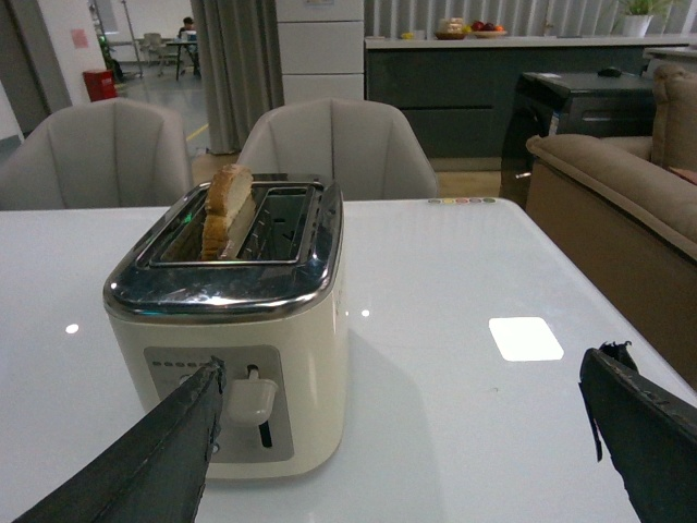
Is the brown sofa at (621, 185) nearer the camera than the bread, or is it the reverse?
bread
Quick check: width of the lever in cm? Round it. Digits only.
3
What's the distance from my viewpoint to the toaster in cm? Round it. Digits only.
25
